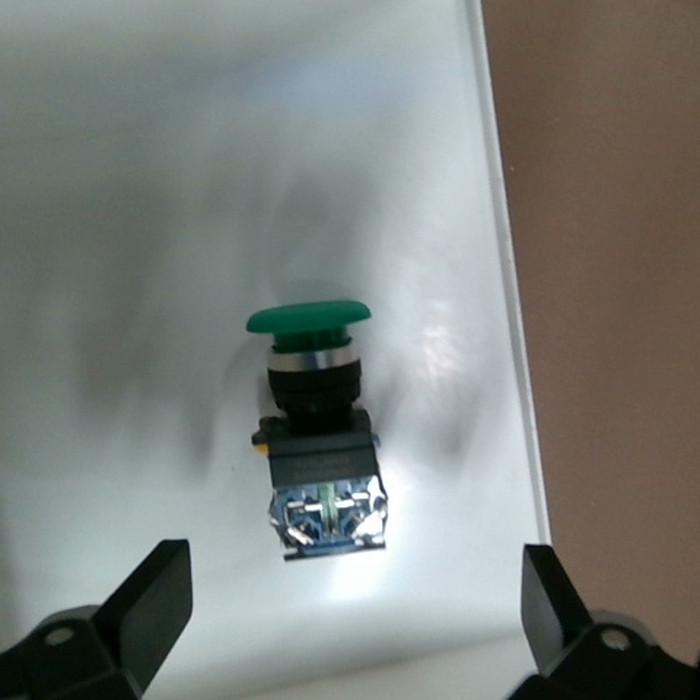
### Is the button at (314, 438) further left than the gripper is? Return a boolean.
true

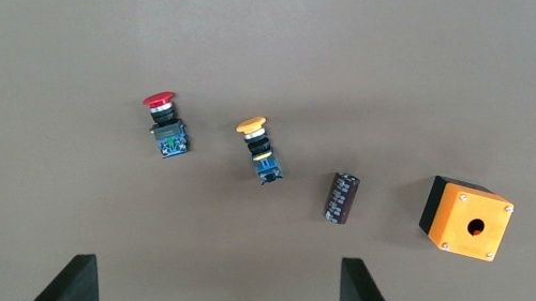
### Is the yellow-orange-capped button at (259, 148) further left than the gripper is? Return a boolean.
false

